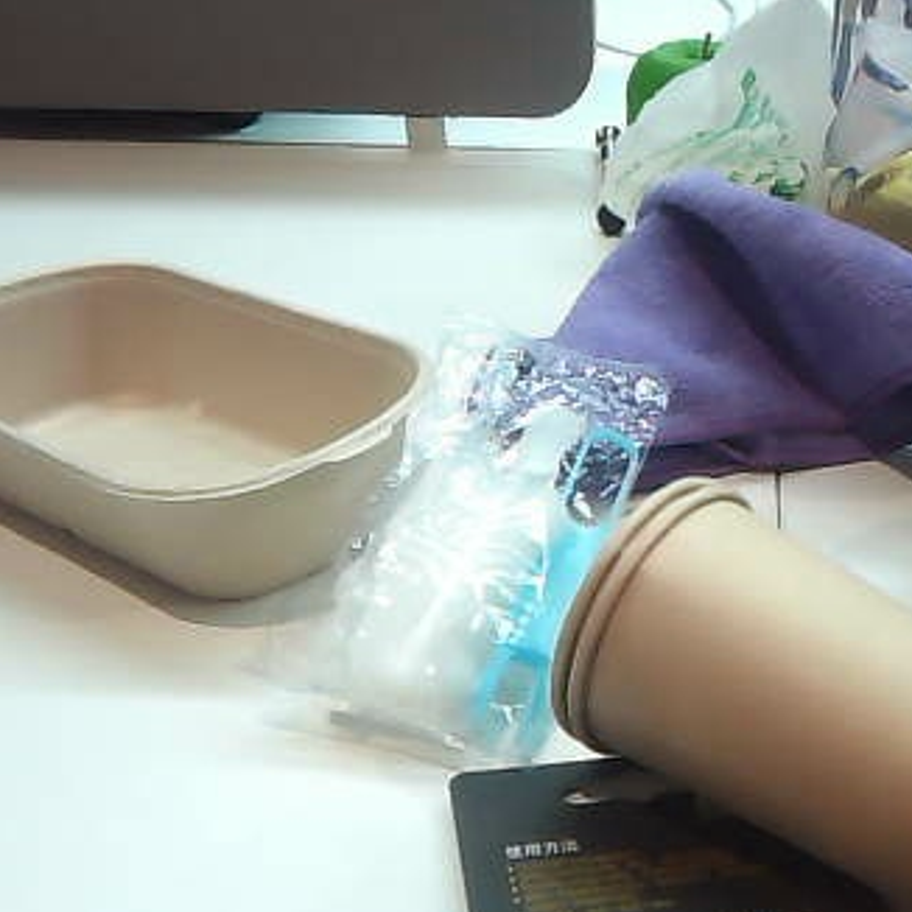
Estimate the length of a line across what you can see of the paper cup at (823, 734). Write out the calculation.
True size ~ 5.7 cm
Edges: (764, 830), (903, 607)
Apparent size = sqrt((903 - 764)**2 + (830 - 607)**2) = 263 px
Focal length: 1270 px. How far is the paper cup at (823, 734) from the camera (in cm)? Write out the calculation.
Distance = focal length * true size / apparent size = 1270 * 5.7 / 263 = 27.5 cm
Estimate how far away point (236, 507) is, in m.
0.348
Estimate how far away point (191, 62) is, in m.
0.737
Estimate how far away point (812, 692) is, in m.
0.260
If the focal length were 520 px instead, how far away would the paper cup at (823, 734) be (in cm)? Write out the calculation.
Distance = focal length * true size / apparent size = 520 * 5.7 / 263 = 11.3 cm
